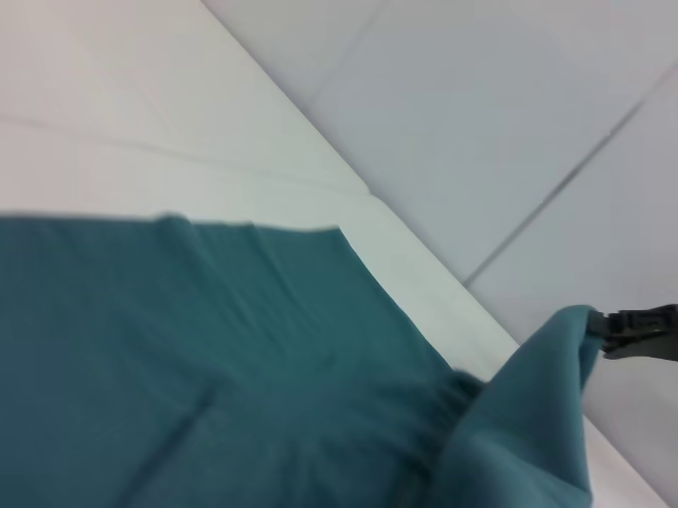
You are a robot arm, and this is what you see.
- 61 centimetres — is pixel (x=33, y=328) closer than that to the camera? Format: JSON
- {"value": true}
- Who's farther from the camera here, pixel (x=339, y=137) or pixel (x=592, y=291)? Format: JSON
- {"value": "pixel (x=339, y=137)"}
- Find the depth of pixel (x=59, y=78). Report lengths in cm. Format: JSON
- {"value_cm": 54.8}
